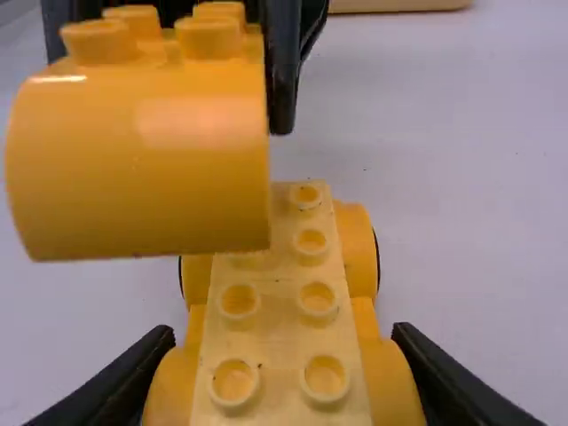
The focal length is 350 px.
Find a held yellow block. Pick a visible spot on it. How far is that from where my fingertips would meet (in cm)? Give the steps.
Where the fingertips would meet: at (287, 344), depth ≈ 9.5 cm
Held yellow block: at (146, 160), depth ≈ 4.3 cm
Ahead = object depth − fingertip depth = 4.3 − 9.5 = -5.2 cm
Right of the fingertips ≈ -1.8 cm
Down from the fingertips ≈ -4.2 cm
Straight-line distance = √(ahead² + right² + down²) = √((-5.2)² + (-1.8)² + (-4.2)²) = 6.9 cm
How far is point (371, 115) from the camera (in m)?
0.208
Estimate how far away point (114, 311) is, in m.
0.122
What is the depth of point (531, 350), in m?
0.107
